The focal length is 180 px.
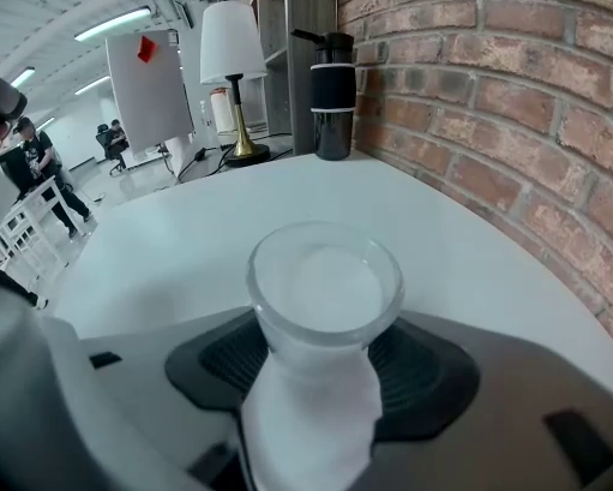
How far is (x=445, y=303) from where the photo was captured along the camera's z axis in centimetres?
13.5

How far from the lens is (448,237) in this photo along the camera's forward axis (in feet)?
0.615

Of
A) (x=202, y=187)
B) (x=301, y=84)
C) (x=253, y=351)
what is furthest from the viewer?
(x=301, y=84)

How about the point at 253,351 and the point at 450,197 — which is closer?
the point at 253,351

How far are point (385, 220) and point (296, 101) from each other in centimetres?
37.3

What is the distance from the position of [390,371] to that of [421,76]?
0.376 meters

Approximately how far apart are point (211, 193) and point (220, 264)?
167 mm

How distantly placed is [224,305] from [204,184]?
0.874 feet

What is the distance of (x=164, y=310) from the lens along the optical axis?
14.5 cm

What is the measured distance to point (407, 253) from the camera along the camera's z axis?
0.177 metres

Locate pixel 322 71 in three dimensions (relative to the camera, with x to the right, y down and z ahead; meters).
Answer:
(0.025, -0.307, 0.234)

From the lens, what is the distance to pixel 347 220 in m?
0.219

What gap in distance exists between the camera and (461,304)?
0.131m

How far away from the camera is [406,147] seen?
0.282 m

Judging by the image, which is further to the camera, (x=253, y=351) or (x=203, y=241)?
(x=203, y=241)

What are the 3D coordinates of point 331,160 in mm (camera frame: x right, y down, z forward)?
(54, -182, 358)

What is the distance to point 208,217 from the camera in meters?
0.238
